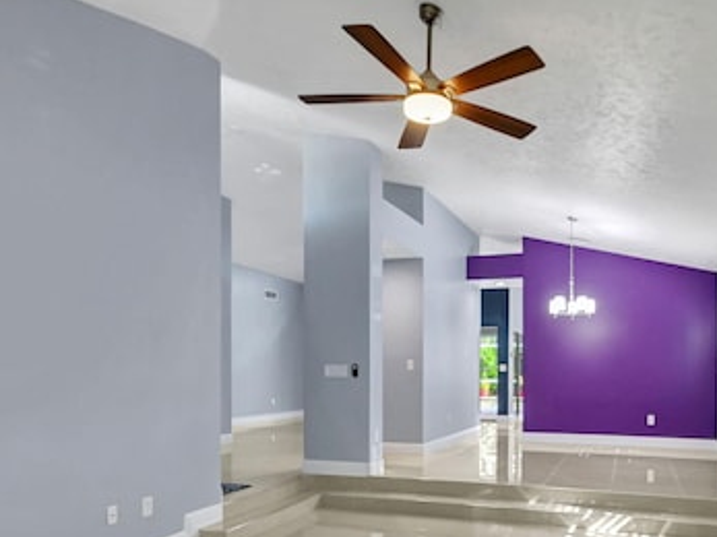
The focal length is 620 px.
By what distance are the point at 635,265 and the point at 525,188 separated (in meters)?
3.13

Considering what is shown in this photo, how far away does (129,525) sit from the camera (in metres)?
4.44

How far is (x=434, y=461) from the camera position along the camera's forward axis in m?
7.17

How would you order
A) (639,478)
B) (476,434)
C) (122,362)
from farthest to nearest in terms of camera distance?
(476,434), (639,478), (122,362)

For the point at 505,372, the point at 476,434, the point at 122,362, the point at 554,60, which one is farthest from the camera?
the point at 505,372

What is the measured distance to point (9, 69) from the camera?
4.06 metres

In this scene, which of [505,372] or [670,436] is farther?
[505,372]

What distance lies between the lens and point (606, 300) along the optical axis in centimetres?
863

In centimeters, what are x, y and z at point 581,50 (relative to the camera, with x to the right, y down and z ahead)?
(125, -120, 337)

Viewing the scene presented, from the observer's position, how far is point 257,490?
5.76m

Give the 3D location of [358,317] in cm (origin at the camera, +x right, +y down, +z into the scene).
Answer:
(4, 52, 651)

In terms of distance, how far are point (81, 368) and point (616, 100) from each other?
12.4ft

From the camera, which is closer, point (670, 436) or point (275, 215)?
point (670, 436)

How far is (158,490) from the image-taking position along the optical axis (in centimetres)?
468

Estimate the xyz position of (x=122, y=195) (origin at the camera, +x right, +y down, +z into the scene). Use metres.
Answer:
(-1.53, -0.46, 4.63)

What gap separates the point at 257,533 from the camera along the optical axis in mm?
5177

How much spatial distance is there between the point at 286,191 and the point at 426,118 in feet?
17.2

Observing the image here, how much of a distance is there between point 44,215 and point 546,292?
675 cm

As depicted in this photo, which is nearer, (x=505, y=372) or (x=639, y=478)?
(x=639, y=478)

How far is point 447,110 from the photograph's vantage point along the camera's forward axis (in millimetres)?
3479

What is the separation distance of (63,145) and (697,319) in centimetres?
766

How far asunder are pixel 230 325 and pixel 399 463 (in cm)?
418

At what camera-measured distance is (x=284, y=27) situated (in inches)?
175
